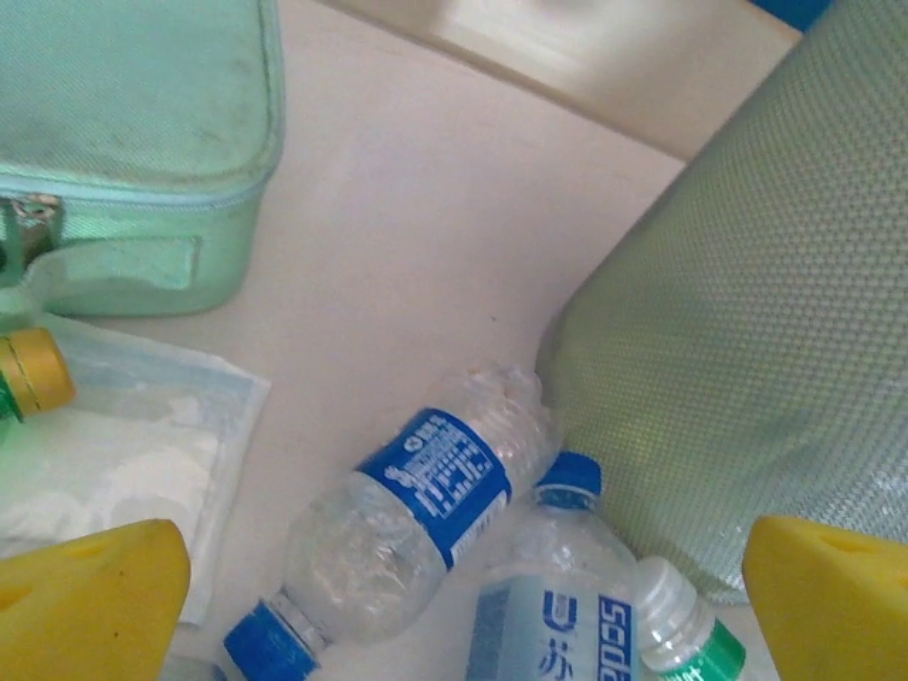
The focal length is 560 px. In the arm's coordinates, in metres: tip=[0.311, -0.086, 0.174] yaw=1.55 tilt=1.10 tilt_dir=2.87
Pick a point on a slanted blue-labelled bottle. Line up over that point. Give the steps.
Slanted blue-labelled bottle: pixel (373, 549)
Going straight down, the gripper lands at: (305, 631)
Offset right in the picture ≈ 0.016 m
Offset up in the picture ≈ 0.024 m
Picture right, in the arm's axes = (cos(yaw), sin(yaw)) = (cos(1.55), sin(1.55)) = (0.021, 1.000)
Picture up, in the arm's axes = (-sin(yaw), cos(yaw)) = (-1.000, 0.021)
Move = offset right × picture right + offset up × picture up = 0.016 × (0.021, 1.000) + 0.024 × (-1.000, 0.021) = (-0.024, 0.017) m
Goal = tip + move = (0.311, -0.086) + (-0.024, 0.017) = (0.287, -0.069) m
Length of the move = √((-0.024)² + 0.017²) = 0.029 m
Lined up to begin with (within 0.02 m)? 0.029 ≥ 0.02, so no
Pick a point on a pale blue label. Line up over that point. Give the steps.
Pale blue label: pixel (541, 630)
Going straight down, the gripper lands at: (305, 631)
Offset right in the picture ≈ 0.081 m
Offset up in the picture ≈ 0.002 m
Picture right, in the arm's axes = (cos(yaw), sin(yaw)) = (cos(1.55), sin(1.55)) = (0.021, 1.000)
Picture up, in the arm's axes = (-sin(yaw), cos(yaw)) = (-1.000, 0.021)
Move = offset right × picture right + offset up × picture up = 0.081 × (0.021, 1.000) + 0.002 × (-1.000, 0.021) = (0.000, 0.081) m
Goal = tip + move = (0.311, -0.086) + (0.000, 0.081) = (0.311, -0.005) m
Length of the move = √(0.000² + 0.081²) = 0.081 m
Lined up to begin with (within 0.02 m)? 0.081 ≥ 0.02, so no
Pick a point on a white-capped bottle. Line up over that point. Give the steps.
White-capped bottle: pixel (685, 644)
Going straight down, the gripper lands at: (305, 631)
Offset right in the picture ≈ 0.164 m
Offset up in the picture ≈ 0.000 m
Picture right, in the arm's axes = (cos(yaw), sin(yaw)) = (cos(1.55), sin(1.55)) = (0.021, 1.000)
Picture up, in the arm's axes = (-sin(yaw), cos(yaw)) = (-1.000, 0.021)
Move = offset right × picture right + offset up × picture up = 0.164 × (0.021, 1.000) + 0.000 × (-1.000, 0.021) = (0.003, 0.164) m
Goal = tip + move = (0.311, -0.086) + (0.003, 0.164) = (0.314, 0.078) m
Length of the move = √(0.003² + 0.164²) = 0.164 m
Lined up to begin with (within 0.02 m)? 0.164 ≥ 0.02, so no
